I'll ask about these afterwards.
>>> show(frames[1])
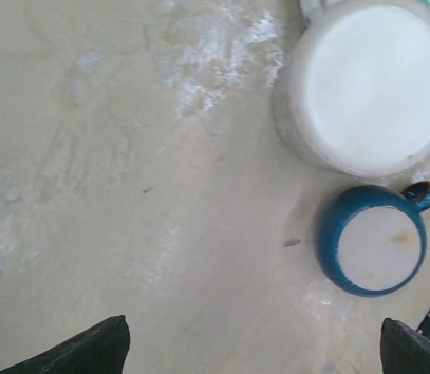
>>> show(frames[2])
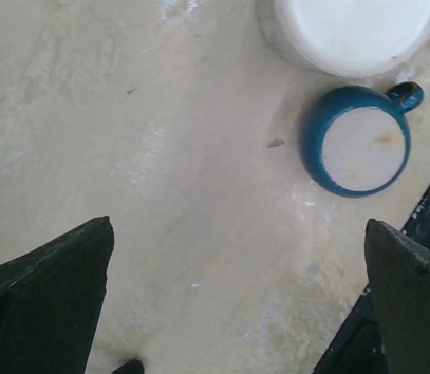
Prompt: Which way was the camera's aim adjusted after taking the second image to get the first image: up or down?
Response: up

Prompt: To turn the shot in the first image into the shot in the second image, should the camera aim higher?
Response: no

